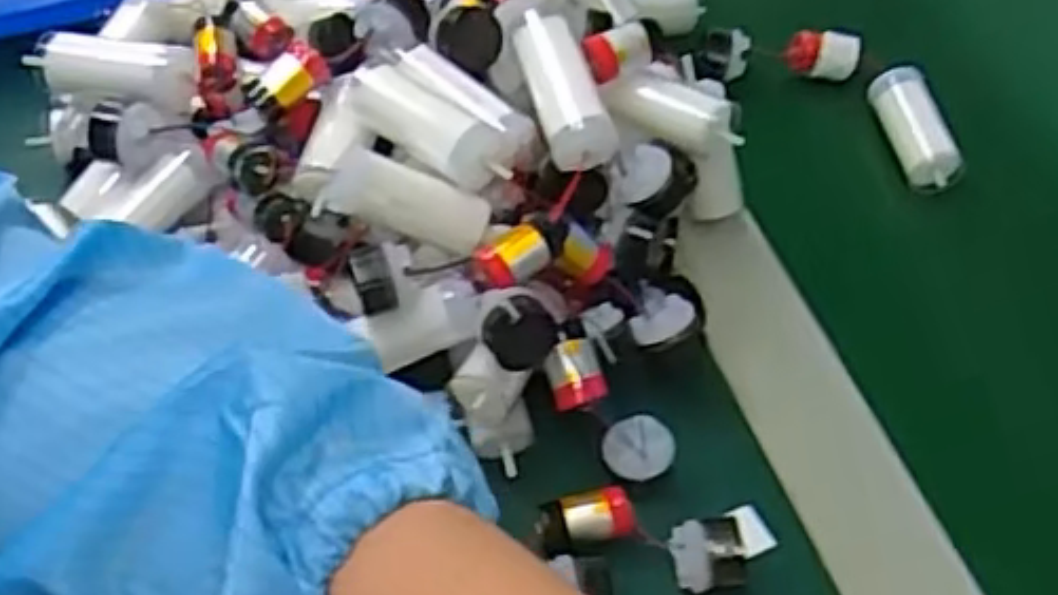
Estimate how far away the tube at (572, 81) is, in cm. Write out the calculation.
Endpoints: (533, 10), (591, 169)
True size ≈ 5.4 cm
Size in pixels = √((591 − 533)² + (169 − 10)²) = 169 px
Focal length ≈ 1190 px
Depth = focal length × true size ÷ size in pixels = 1190 × 5.4 ÷ 169 = 38.0 cm
